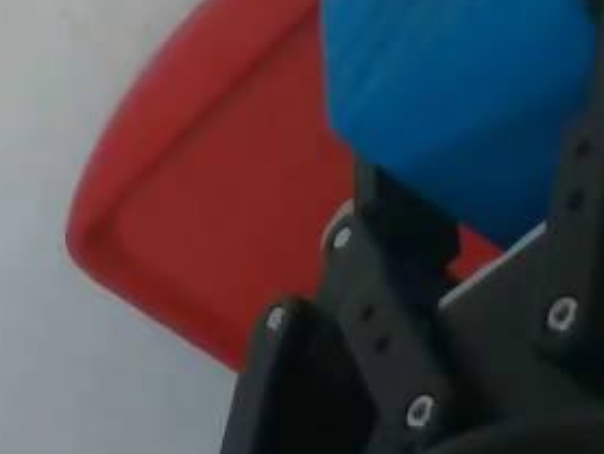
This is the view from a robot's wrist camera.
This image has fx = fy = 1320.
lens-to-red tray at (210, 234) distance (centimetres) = 48.8
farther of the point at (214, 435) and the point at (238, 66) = point at (214, 435)
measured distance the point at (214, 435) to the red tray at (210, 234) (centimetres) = 11.8
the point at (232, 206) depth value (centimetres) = 47.9
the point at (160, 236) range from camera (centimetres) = 49.1
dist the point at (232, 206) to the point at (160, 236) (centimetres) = 3.2
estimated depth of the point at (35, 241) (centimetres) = 50.3
